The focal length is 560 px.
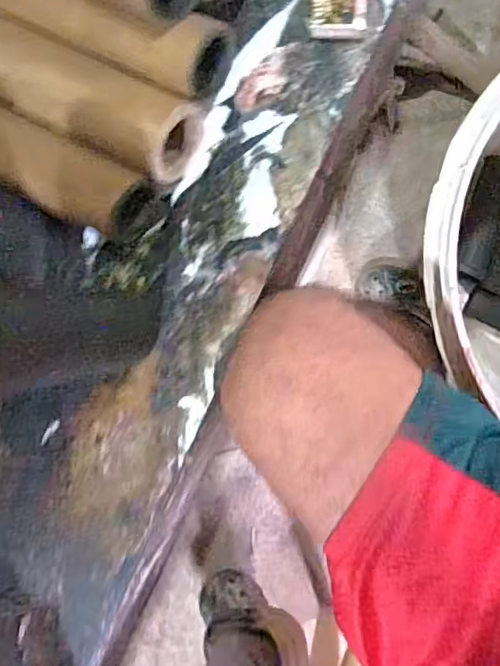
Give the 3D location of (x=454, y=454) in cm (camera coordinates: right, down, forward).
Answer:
(12.0, 6.9, 33.3)

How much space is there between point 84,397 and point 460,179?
0.328 metres

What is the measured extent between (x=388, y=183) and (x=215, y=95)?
21.25 inches

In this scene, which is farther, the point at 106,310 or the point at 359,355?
the point at 106,310

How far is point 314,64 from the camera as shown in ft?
1.184

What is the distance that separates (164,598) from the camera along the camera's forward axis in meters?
1.019

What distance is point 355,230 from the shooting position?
0.883 metres

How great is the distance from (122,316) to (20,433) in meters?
0.114

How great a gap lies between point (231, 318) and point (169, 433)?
0.291ft

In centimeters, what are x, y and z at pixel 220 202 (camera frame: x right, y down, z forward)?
(-2.0, -9.3, 39.2)

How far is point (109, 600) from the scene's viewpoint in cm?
43.3

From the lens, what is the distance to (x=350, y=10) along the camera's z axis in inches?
13.28

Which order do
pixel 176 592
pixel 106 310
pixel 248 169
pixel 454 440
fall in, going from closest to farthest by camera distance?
1. pixel 454 440
2. pixel 248 169
3. pixel 106 310
4. pixel 176 592

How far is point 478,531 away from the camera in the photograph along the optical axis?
33.3cm

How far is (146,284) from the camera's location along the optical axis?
41.4cm

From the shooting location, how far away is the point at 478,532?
333 mm

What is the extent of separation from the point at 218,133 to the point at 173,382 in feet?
0.580

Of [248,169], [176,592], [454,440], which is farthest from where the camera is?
[176,592]

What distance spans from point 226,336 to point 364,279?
49.9 centimetres

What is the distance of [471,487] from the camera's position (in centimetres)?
33.1

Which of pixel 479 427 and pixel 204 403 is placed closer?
pixel 479 427

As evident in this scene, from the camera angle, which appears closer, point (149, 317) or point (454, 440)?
point (454, 440)

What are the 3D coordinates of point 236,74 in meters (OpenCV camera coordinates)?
(-0.011, -0.184, 0.380)
